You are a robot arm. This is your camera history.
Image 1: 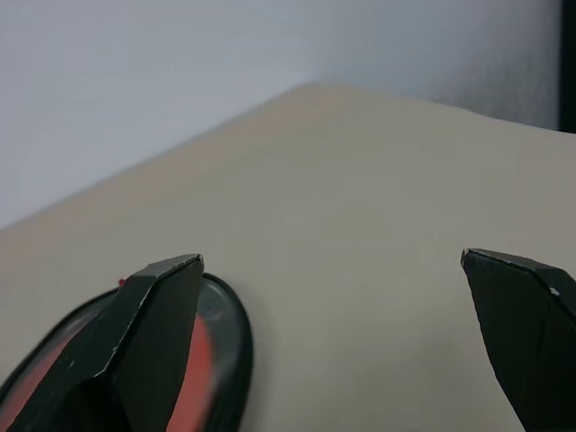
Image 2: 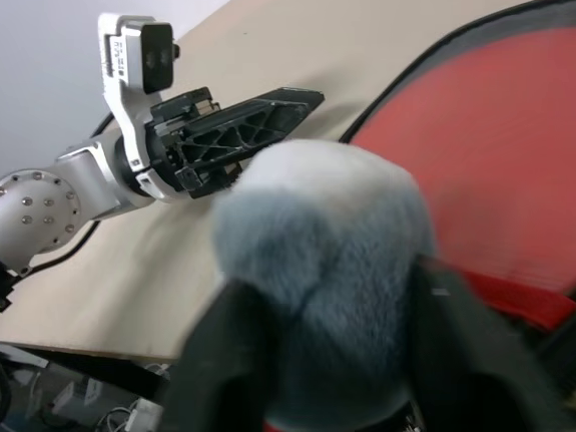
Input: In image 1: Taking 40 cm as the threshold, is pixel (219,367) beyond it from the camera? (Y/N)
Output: N.
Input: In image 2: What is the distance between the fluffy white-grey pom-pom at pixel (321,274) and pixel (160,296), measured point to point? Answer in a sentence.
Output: It comes to 26.7 cm.
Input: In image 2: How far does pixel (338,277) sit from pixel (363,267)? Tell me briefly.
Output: Estimated: 0.5 cm.
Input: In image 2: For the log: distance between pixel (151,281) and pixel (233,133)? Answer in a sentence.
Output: It's about 15.7 cm.
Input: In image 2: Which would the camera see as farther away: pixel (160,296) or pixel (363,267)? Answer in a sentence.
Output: That's pixel (160,296).
